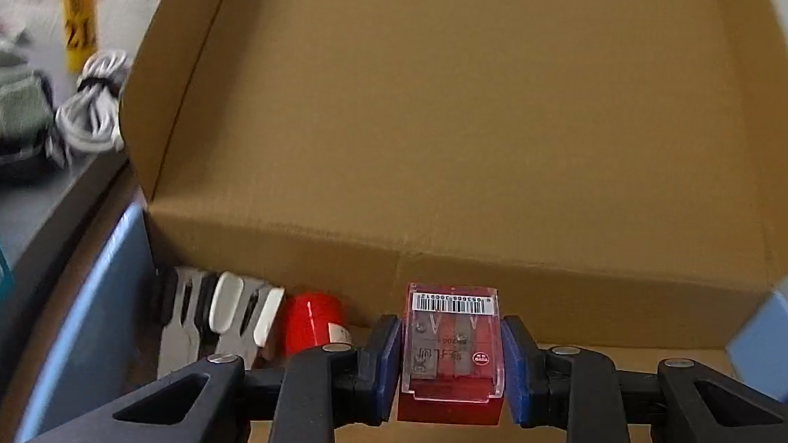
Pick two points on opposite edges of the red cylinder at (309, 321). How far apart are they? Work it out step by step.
Actual size ≈ 2.7 cm
Edge pixels: (282, 328), (344, 314)
Size in pixels = √((344 − 282)² + (328 − 314)²) = 64 px
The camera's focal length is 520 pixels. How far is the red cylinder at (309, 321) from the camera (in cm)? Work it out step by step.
Distance from the camera = focal length × actual size ÷ size in pixels = 520 × 2.7 ÷ 64 = 21.9 cm
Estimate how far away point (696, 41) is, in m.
0.30
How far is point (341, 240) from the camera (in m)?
0.21
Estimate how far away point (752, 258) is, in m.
0.25
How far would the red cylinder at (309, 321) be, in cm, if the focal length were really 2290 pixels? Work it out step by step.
Distance from the camera = focal length × actual size ÷ size in pixels = 2290 × 2.7 ÷ 64 = 96.6 cm
